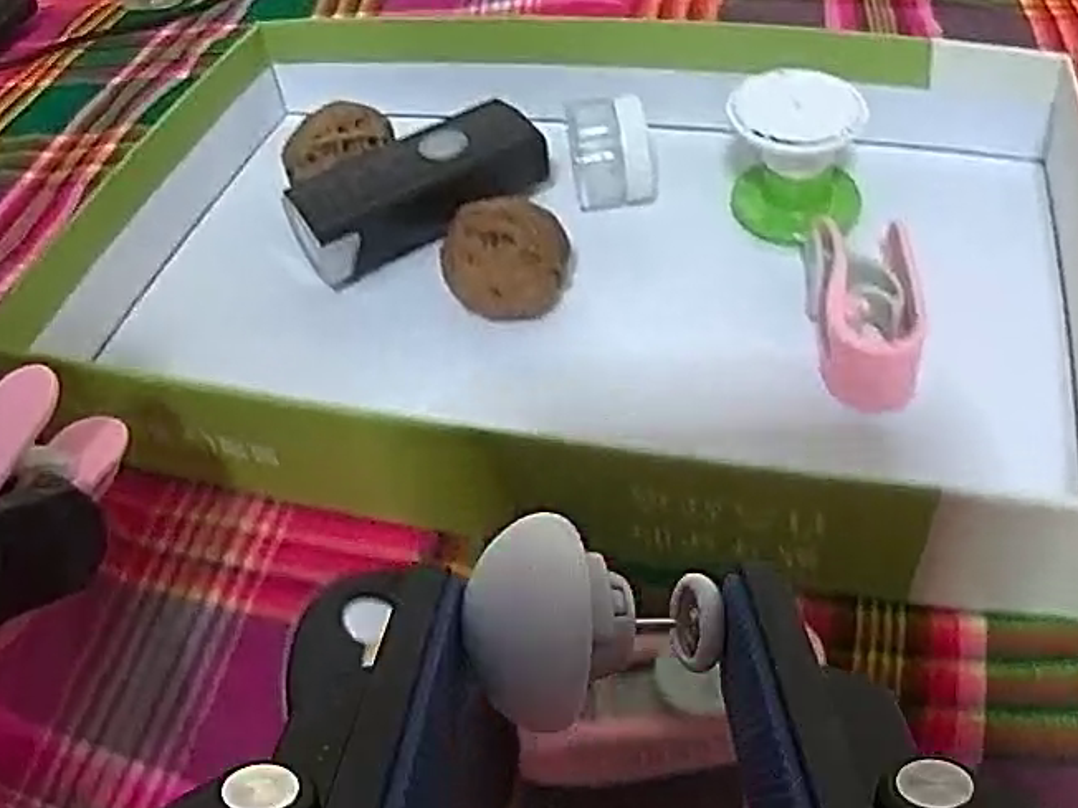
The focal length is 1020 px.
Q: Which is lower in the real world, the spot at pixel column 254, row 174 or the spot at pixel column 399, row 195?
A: the spot at pixel column 254, row 174
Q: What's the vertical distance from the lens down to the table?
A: around 16.3 cm
